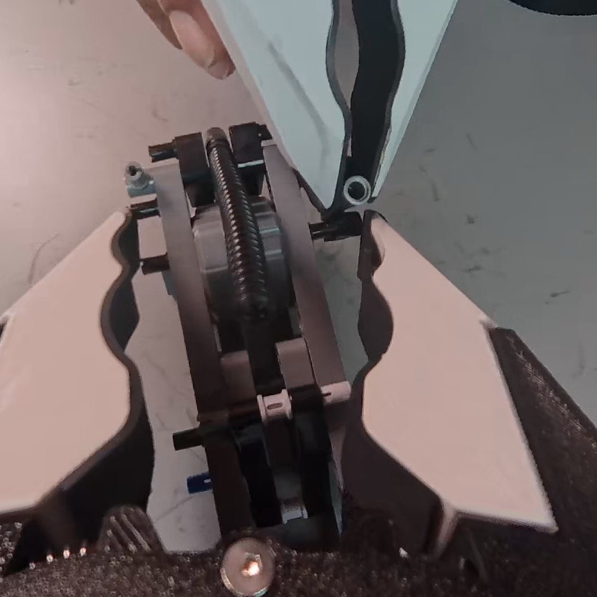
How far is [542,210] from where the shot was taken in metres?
0.194

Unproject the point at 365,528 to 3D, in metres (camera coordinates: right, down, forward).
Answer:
(0.008, 0.028, 0.062)

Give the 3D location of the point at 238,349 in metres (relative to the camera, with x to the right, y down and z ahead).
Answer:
(-0.018, 0.014, 0.130)

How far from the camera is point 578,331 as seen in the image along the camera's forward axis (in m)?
0.187

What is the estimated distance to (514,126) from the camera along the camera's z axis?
7.89 inches

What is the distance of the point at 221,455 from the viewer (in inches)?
4.76

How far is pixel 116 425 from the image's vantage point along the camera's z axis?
2.78 inches

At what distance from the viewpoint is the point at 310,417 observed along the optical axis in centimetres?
12.4

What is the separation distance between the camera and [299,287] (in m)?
0.130

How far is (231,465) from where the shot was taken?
0.397ft

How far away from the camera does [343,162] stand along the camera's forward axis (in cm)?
11.7
